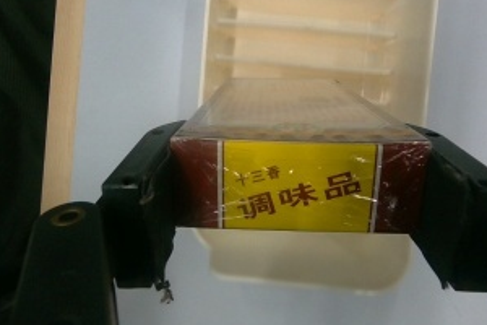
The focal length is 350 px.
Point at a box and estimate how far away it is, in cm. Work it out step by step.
Location: (299, 160)
Edges: (174, 156), (427, 156)
Size in the image = 427 − 174 = 253 px
True size ≈ 5.7 cm
Distance from the camera = focal length × true size / size in the image = 350 × 5.7 / 253 = 7.9 cm
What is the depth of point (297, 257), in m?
0.237
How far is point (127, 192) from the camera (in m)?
0.066
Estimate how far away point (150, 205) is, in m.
0.070
